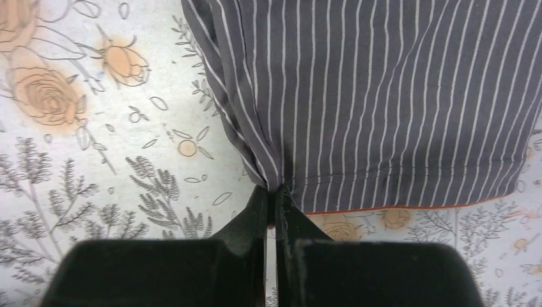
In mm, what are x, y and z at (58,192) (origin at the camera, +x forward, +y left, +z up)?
(144, 114, -19)

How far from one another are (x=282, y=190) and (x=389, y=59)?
0.265 ft

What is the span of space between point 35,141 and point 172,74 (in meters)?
0.075

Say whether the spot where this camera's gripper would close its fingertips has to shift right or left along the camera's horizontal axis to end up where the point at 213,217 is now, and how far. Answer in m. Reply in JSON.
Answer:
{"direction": "left", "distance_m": 0.034}

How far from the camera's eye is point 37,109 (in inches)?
4.93

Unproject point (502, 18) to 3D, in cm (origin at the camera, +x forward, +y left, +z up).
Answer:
(12.8, -10.7, 6.5)

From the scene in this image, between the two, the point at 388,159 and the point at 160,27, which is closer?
the point at 160,27

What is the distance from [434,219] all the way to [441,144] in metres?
0.055

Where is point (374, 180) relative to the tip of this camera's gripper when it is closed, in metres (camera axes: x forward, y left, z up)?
(0.012, -0.060, 0.004)

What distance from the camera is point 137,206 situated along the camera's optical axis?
0.153 meters

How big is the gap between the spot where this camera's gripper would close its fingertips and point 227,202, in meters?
0.028

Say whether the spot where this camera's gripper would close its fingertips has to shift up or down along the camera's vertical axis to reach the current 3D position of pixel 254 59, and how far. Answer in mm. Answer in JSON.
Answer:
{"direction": "up", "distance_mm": 62}

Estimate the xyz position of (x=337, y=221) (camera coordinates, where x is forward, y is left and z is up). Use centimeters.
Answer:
(17.2, -4.0, -4.0)

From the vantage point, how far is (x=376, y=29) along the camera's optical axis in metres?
0.126

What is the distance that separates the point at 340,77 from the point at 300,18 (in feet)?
0.106

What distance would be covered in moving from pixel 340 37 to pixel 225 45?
0.052 meters

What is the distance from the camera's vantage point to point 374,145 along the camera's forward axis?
0.495ft

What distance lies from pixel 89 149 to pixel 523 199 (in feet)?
0.861

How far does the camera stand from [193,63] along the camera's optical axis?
0.124m

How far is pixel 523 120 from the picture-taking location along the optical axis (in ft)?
0.500

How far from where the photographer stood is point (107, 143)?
5.34 inches

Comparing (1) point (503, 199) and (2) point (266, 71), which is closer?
(2) point (266, 71)

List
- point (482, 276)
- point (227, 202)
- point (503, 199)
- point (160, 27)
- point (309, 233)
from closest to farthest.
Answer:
point (309, 233), point (160, 27), point (227, 202), point (503, 199), point (482, 276)

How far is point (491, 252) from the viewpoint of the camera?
200mm

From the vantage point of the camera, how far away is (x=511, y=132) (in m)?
0.155

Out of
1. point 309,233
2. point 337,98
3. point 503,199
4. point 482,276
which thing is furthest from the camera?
point 482,276

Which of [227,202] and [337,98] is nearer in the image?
[337,98]
